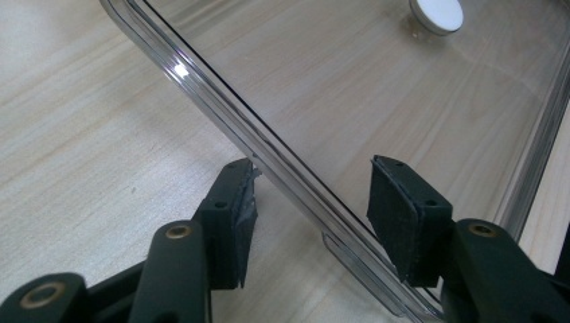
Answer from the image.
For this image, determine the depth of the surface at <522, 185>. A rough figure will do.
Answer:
The surface at <522, 185> lies at roughly 161mm from the camera.
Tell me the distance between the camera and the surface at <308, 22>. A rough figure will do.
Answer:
The surface at <308, 22> appears at a camera distance of 166mm.
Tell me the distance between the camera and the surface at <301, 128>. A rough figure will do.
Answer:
The camera is separated from the surface at <301, 128> by 139mm.
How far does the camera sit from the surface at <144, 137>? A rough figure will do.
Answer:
In this image, the depth of the surface at <144, 137> is roughly 119mm.
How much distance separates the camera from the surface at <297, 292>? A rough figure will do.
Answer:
The camera is separated from the surface at <297, 292> by 111mm.
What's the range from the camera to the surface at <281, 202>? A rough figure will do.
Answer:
Seen from the camera, the surface at <281, 202> lies at a depth of 123mm.
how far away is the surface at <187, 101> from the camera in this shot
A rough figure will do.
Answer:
The surface at <187, 101> is at a depth of 130mm.
